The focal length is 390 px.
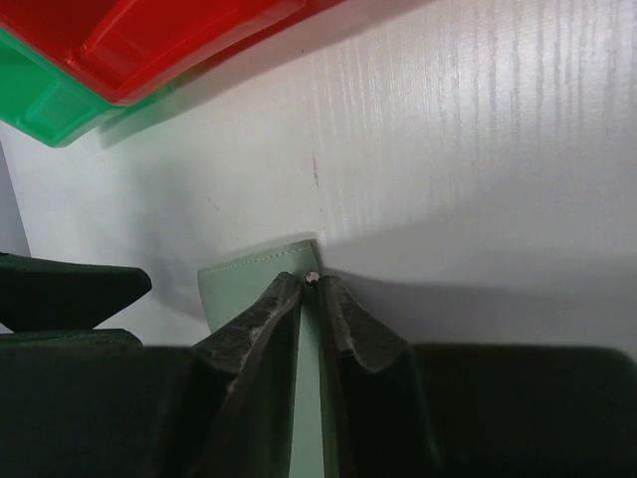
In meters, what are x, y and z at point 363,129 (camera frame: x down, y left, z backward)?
(-0.035, -0.014, -0.126)

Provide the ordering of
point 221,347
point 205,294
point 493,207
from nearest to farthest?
1. point 221,347
2. point 493,207
3. point 205,294

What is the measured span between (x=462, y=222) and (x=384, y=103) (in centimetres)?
4.3

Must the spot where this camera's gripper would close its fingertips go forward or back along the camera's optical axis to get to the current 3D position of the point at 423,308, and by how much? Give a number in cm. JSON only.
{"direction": "back", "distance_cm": 2.4}

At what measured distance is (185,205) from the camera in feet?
0.69

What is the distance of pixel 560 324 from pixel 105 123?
280mm

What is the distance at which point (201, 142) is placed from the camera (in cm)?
18.9

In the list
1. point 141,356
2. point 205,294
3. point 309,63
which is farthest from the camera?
point 205,294

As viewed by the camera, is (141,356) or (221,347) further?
(221,347)

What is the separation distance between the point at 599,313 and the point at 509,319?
0.02m

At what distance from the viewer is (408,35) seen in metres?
0.11

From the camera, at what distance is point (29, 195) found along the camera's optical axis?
453 mm

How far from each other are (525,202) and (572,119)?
0.85 inches

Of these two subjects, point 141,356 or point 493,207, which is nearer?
point 141,356

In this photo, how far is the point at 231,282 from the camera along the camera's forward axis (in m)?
0.19

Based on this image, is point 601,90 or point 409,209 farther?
point 409,209

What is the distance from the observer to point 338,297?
4.45 inches

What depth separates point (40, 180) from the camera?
0.41 metres

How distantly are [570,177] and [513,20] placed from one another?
40mm

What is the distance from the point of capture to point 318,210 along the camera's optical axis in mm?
147

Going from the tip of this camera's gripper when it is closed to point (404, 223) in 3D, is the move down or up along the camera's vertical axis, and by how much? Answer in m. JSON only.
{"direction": "up", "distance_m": 0.023}

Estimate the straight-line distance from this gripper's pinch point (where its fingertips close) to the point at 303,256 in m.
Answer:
0.01

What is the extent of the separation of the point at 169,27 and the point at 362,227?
91mm

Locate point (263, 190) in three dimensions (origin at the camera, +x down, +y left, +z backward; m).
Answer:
(-0.020, 0.024, -0.165)

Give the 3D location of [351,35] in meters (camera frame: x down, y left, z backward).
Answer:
(-0.064, -0.010, -0.121)

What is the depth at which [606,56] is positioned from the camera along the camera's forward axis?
0.08m

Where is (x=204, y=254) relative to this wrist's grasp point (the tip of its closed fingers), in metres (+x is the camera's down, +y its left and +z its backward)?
(-0.010, 0.060, -0.060)
